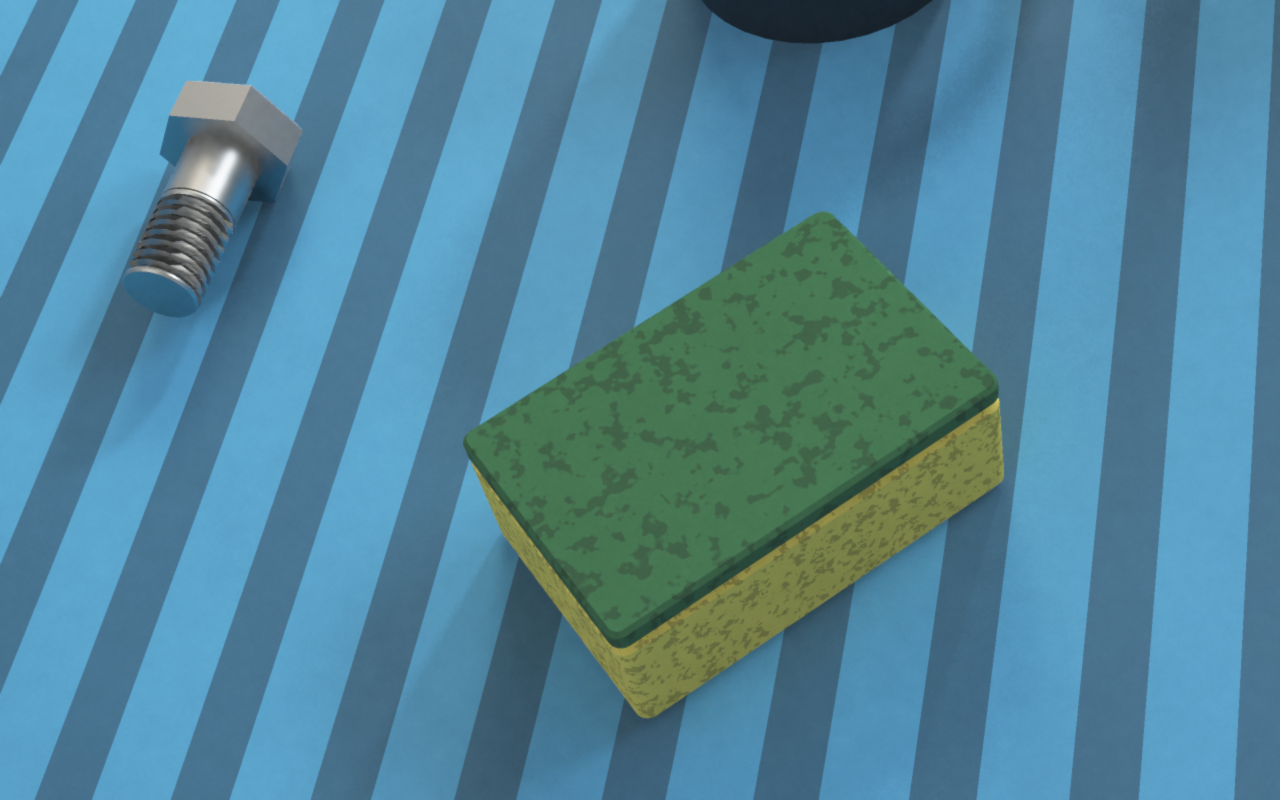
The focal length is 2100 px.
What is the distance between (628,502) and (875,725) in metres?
0.068

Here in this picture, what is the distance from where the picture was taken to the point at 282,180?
0.530 m

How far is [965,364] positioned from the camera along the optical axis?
42.7 centimetres

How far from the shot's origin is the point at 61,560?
0.485 m

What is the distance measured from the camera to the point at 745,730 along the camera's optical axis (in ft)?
1.412

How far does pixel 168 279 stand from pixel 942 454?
192 millimetres

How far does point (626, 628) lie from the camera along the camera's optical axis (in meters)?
0.406

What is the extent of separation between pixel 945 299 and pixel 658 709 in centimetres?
12.1

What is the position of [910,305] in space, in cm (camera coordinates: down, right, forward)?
(-2.0, 5.6, 43.8)

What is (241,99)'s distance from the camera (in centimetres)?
51.7

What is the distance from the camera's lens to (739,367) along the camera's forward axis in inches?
17.17

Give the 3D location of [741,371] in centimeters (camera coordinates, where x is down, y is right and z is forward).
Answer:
(-0.6, 2.1, 43.6)

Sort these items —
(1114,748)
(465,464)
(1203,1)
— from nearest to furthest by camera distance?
(1114,748), (465,464), (1203,1)

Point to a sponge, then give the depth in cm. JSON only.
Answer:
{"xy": [739, 459], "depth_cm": 42.3}

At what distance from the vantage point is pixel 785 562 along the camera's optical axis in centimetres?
42.1

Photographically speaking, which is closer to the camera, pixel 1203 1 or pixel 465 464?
pixel 465 464

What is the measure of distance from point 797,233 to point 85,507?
7.07 inches

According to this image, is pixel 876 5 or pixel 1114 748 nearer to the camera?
pixel 1114 748
